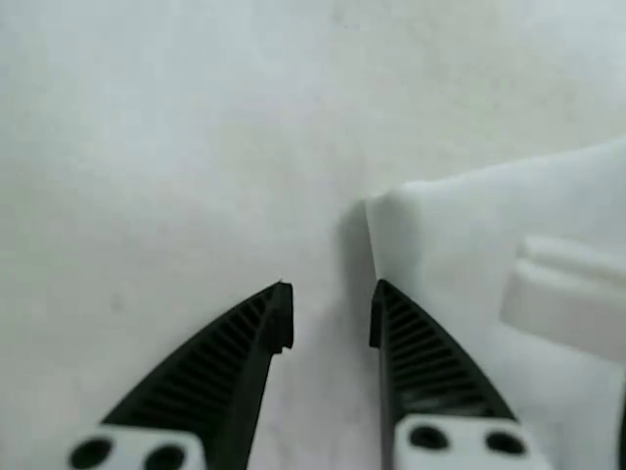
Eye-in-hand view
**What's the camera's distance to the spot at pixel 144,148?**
From the lens, the spot at pixel 144,148 is about 5.3 in away.

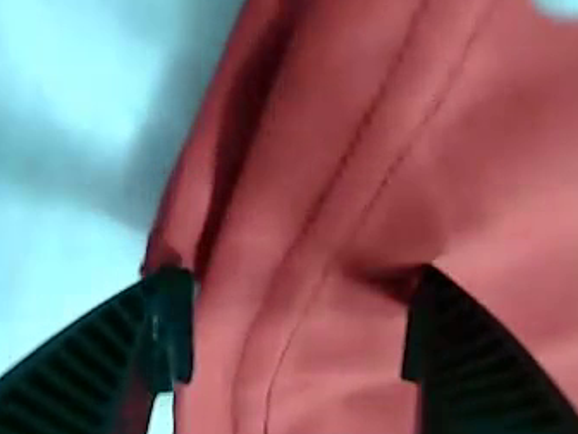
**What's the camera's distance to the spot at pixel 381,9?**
From the lens, the spot at pixel 381,9 is about 4.1 in away.

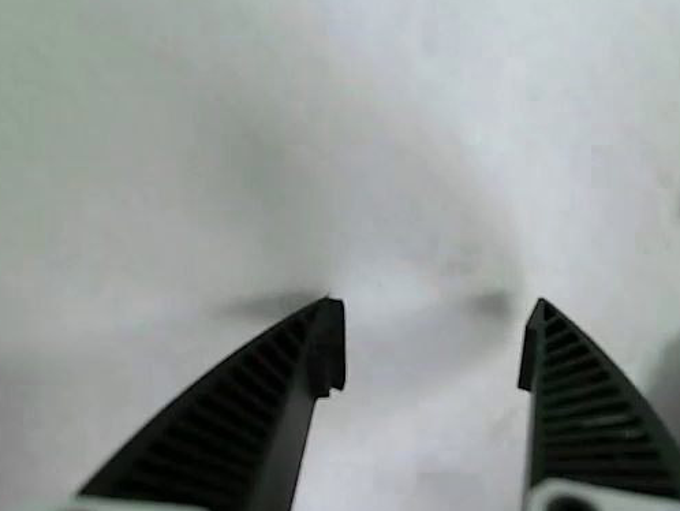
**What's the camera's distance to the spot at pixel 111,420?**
From the lens, the spot at pixel 111,420 is about 5.8 in away.

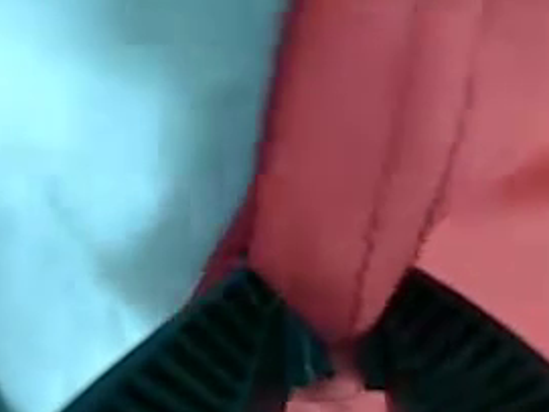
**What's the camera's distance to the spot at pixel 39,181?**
From the lens, the spot at pixel 39,181 is about 6.2 in away.

